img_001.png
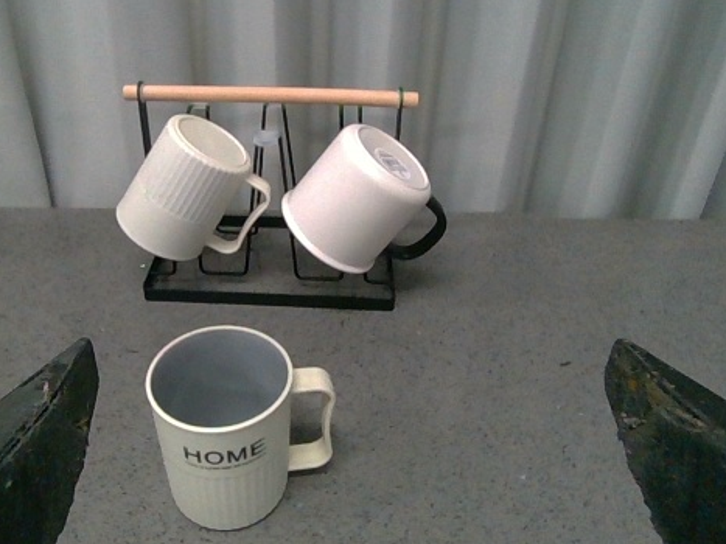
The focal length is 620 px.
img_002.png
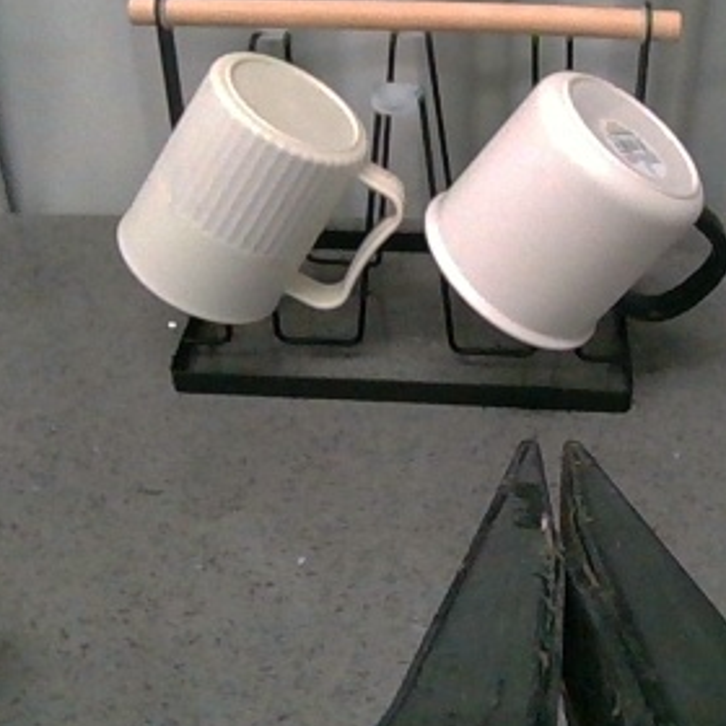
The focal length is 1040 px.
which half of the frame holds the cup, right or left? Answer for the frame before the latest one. left
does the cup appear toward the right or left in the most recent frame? right
